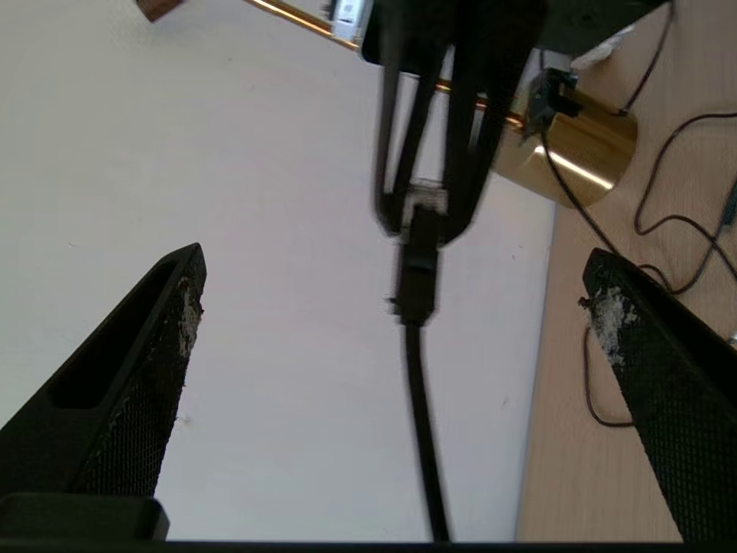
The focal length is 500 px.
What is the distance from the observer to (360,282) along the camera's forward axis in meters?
0.51

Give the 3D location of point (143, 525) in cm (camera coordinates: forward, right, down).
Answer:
(5.4, -2.5, 2.8)

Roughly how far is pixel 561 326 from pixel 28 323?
503 mm

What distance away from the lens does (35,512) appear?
0.05 meters

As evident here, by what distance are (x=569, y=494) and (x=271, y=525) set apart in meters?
0.26

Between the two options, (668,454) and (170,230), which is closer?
(668,454)

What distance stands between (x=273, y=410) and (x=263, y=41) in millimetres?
402

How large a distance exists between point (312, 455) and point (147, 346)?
383mm

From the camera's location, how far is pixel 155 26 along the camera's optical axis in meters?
0.52

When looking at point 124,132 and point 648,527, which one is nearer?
point 648,527

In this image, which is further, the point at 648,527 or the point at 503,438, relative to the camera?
the point at 503,438

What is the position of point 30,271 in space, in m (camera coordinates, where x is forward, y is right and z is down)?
(0.407, -0.282, -0.004)

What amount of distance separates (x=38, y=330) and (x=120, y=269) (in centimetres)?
8.0

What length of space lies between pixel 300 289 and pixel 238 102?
0.21m

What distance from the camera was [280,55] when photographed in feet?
1.84

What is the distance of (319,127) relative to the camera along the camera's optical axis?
0.55 metres

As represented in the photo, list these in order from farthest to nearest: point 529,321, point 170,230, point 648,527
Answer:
point 529,321 > point 170,230 > point 648,527

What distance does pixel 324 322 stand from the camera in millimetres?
480

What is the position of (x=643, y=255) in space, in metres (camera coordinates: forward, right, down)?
(0.469, 0.256, -0.019)

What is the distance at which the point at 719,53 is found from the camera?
0.48 metres

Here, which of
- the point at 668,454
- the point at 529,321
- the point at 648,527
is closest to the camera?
the point at 668,454

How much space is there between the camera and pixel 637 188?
509mm

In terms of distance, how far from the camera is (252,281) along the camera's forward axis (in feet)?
1.54
